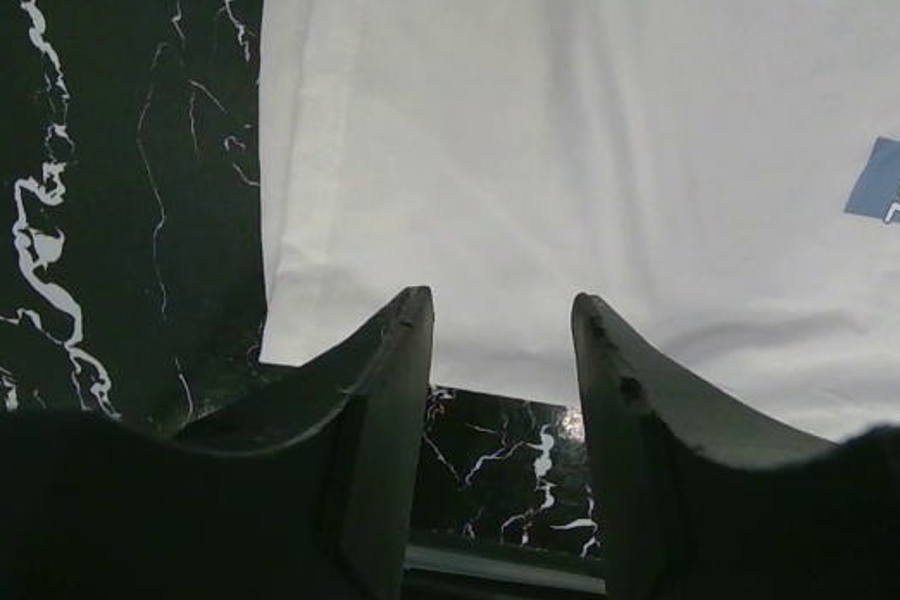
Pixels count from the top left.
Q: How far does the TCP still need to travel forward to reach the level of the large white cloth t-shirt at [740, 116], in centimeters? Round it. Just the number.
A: 11
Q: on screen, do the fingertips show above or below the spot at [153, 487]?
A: above
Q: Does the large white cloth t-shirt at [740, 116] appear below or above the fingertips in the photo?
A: above
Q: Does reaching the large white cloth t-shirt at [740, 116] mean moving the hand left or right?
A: right
